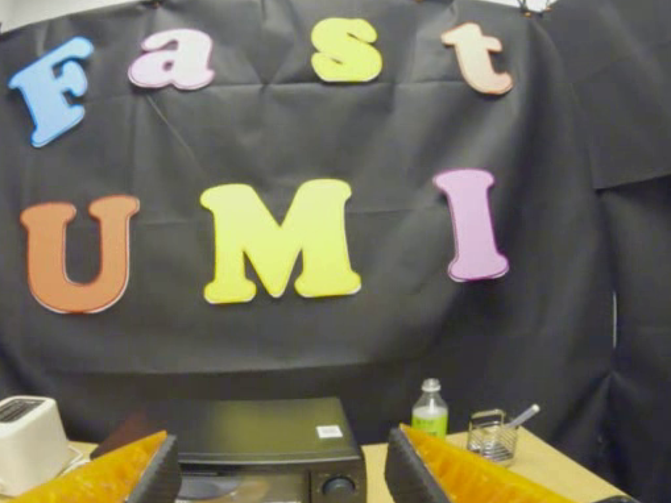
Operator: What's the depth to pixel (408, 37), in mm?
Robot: 1078 millimetres
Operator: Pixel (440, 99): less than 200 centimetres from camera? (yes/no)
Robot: yes
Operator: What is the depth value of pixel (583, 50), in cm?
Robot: 100.0 centimetres
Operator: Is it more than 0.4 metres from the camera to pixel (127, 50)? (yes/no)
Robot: yes
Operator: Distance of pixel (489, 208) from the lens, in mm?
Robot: 989 millimetres
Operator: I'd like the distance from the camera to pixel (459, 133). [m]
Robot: 1.028 metres
